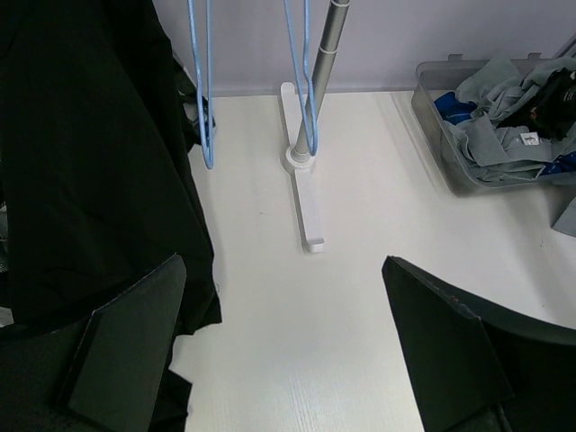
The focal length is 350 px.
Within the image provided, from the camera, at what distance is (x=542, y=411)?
62 millimetres

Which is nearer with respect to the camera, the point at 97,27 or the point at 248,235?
the point at 97,27

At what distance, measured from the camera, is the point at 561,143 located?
1.986 ft

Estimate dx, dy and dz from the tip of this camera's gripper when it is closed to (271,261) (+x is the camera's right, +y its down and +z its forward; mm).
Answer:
(-27, 49, 416)

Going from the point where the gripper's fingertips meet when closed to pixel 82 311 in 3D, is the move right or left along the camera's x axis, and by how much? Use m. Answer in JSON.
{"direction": "left", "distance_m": 0.049}

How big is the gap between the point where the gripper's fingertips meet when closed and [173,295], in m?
0.046

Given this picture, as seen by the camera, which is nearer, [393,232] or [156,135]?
[156,135]

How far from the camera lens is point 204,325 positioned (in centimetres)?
49.4

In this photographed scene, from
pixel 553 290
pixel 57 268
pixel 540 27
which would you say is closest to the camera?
pixel 57 268

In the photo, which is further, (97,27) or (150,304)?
(97,27)

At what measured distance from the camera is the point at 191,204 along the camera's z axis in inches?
18.34

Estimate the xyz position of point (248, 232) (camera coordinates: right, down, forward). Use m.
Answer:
(-0.067, 0.022, 0.583)

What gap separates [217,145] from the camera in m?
0.655

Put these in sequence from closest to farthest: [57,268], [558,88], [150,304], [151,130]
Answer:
[150,304], [57,268], [151,130], [558,88]

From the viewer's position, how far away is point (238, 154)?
0.653 meters

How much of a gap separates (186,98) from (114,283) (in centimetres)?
45.0

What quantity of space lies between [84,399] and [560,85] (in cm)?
75.1

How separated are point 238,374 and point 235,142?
0.405m

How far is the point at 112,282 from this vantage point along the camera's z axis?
29.4 cm

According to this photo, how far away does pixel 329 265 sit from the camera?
577 mm

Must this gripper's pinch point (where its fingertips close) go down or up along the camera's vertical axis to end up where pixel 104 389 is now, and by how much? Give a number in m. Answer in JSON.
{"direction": "down", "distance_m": 0.022}

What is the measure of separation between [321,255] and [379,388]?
0.215 metres

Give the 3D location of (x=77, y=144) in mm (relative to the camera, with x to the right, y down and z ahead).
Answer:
(-163, -58, 268)

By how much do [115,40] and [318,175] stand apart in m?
0.384

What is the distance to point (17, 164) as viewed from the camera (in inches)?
8.24

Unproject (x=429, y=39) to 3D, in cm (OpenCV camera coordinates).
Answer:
(28.5, -36.6, 70.6)

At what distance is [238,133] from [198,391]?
17.62 inches
